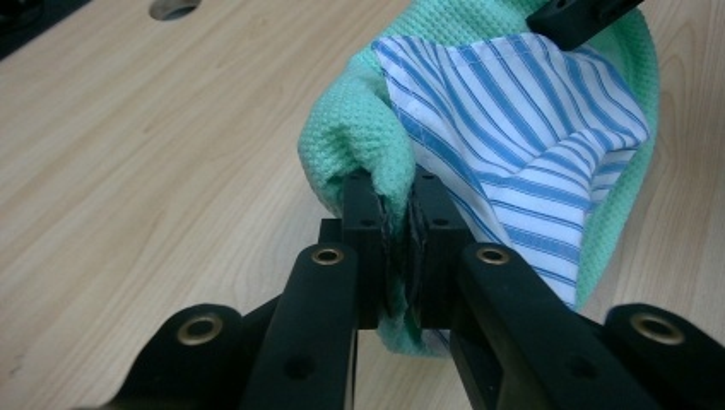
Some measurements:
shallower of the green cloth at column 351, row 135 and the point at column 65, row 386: The green cloth at column 351, row 135
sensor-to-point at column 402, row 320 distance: 9.6 centimeters
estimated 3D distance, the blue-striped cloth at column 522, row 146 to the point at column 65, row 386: 23.5 centimeters
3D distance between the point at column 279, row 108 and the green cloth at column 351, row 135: 18.2 centimeters
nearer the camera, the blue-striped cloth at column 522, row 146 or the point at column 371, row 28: The blue-striped cloth at column 522, row 146
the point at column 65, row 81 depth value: 30.1 centimeters
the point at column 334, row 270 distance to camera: 7.0 centimeters
